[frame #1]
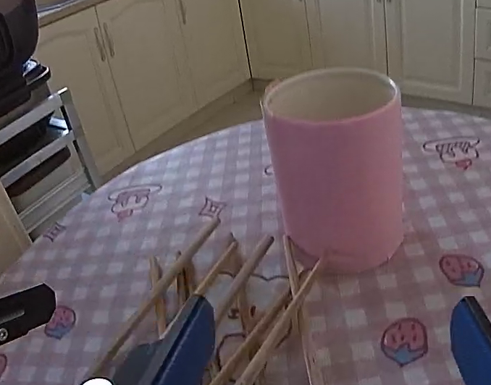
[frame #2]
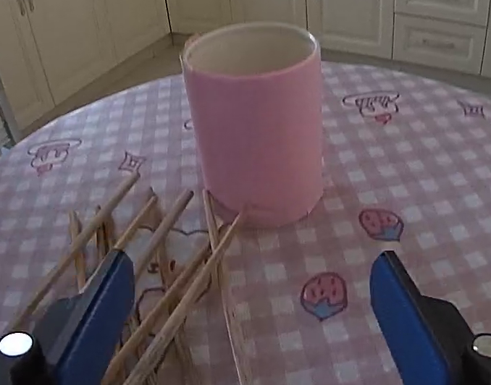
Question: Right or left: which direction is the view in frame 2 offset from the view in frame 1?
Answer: Right.

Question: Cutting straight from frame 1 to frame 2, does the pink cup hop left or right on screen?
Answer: Left.

